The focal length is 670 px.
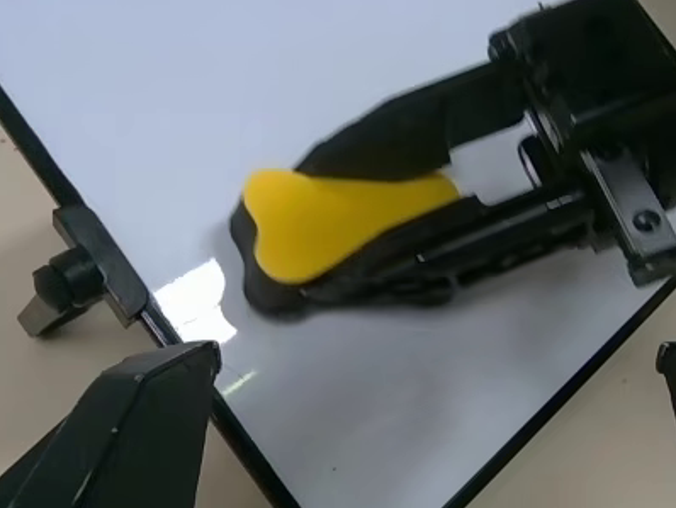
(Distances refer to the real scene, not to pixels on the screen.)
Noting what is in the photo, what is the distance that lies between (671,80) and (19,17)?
0.556 ft

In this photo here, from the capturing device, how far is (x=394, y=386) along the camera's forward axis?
0.194m

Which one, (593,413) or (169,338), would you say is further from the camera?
(593,413)

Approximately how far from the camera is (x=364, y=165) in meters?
0.183

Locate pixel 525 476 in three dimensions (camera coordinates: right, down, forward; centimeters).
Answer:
(5.8, 7.0, 20.2)

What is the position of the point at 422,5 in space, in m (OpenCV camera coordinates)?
(0.032, -0.092, 0.255)

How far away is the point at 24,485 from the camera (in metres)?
0.064

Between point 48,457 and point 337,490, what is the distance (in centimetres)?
12.2

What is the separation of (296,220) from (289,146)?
46mm

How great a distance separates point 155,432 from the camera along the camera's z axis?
7.8 centimetres

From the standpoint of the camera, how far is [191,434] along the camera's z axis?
93mm

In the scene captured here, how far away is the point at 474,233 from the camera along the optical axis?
16.1cm

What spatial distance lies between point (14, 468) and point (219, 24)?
0.178 meters

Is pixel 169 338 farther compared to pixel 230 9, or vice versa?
pixel 230 9

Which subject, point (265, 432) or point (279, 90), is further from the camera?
point (279, 90)

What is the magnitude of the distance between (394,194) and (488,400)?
0.230ft

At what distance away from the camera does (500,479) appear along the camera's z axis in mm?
200

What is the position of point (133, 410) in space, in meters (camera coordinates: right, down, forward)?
(-0.022, 0.017, 0.073)

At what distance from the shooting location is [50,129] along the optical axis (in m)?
0.186

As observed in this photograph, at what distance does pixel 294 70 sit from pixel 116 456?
0.574 ft

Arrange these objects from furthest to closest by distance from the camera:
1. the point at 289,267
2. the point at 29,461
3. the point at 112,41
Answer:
the point at 112,41 > the point at 289,267 > the point at 29,461

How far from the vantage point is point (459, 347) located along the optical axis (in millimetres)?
206

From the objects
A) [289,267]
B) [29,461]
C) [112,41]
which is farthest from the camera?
[112,41]
